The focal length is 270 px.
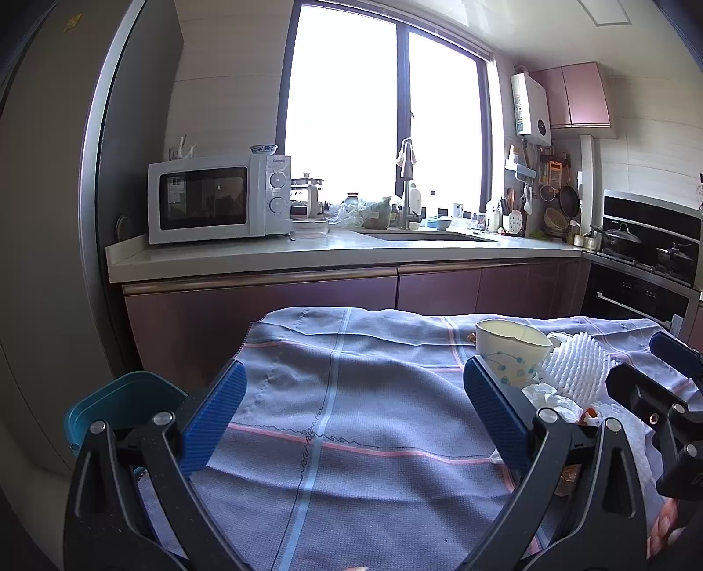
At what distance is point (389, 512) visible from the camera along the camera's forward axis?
137 mm

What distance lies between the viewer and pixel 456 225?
143.8 cm

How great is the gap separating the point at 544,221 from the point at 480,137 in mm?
844

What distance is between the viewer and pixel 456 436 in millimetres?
210

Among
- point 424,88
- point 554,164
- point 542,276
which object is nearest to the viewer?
point 542,276

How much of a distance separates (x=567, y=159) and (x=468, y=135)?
979 millimetres

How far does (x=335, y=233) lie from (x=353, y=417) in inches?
31.39

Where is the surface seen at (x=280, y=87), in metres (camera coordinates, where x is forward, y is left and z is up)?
(1.003, 0.358, 0.937)

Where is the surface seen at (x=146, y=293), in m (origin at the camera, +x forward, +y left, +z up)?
(0.491, 0.488, -0.023)

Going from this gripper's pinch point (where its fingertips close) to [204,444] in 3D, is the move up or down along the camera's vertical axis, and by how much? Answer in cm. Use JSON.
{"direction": "down", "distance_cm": 1.8}

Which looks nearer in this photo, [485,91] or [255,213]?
[255,213]

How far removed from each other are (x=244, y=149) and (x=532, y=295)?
4.761 feet

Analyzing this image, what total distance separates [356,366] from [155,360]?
575 mm

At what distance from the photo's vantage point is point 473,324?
0.414m

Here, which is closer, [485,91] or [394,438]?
[394,438]

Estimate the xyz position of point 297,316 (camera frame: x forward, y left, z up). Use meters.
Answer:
(0.441, 0.096, -0.054)

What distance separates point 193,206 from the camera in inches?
26.14

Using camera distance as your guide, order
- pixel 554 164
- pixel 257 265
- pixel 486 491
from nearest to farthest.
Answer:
pixel 486 491
pixel 257 265
pixel 554 164

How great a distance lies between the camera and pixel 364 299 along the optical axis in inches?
27.96

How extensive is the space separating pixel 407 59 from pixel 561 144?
4.792 feet

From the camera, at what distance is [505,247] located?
906 mm

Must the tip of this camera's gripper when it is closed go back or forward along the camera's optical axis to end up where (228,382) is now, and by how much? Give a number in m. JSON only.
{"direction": "back", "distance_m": 0.038}

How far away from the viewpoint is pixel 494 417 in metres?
0.080

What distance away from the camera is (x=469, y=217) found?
5.258ft

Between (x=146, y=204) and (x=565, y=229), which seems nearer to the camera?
(x=146, y=204)

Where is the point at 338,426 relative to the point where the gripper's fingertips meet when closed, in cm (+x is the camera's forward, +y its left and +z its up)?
(8.6, 1.5, -9.2)

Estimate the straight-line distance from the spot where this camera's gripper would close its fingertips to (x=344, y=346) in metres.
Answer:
0.227
